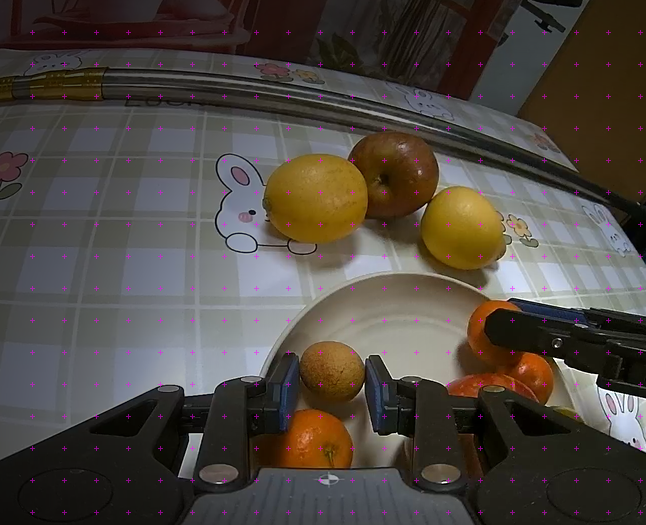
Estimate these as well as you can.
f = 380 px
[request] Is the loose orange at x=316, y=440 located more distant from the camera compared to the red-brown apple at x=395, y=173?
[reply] No.
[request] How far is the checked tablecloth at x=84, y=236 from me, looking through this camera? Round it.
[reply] 19 cm.
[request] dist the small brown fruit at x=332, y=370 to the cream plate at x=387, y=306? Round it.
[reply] 8 cm.
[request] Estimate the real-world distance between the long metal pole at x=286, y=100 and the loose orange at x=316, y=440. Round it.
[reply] 29 cm.
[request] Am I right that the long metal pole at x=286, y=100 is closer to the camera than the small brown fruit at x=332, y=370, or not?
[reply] No.
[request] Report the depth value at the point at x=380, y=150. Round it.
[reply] 24 cm.
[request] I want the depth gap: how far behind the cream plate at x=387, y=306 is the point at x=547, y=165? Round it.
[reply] 21 cm.
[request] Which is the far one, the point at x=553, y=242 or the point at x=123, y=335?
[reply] The point at x=553, y=242.
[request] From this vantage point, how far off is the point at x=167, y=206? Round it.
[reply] 23 cm.
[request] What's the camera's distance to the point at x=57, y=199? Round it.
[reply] 20 cm.
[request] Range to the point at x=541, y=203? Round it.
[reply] 39 cm.
